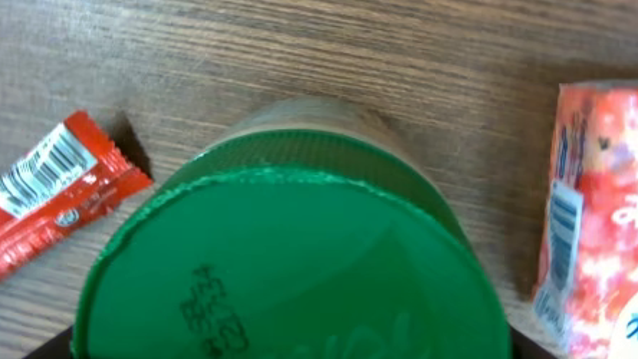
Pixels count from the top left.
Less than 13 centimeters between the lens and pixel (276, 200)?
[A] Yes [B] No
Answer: [A]
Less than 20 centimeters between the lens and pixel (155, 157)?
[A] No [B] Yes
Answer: [B]
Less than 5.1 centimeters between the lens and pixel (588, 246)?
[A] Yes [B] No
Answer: [B]
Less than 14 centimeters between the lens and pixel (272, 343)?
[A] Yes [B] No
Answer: [A]
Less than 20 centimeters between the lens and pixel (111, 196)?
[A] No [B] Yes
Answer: [B]
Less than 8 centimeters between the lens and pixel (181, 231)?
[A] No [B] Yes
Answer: [B]
